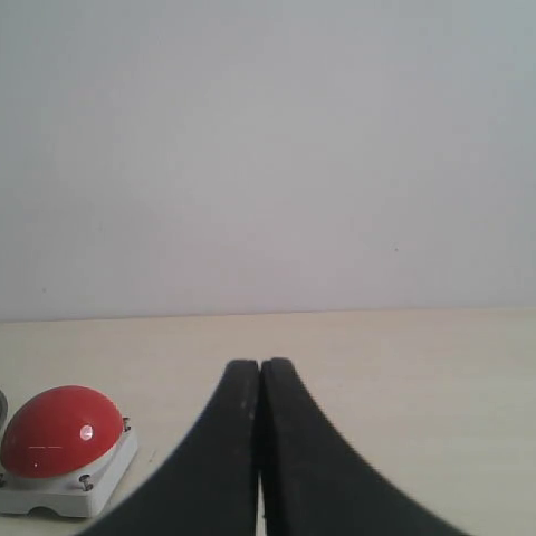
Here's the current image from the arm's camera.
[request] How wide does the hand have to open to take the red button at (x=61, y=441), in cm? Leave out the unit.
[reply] 9.5
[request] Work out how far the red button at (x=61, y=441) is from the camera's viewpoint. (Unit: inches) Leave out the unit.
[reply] 15.7
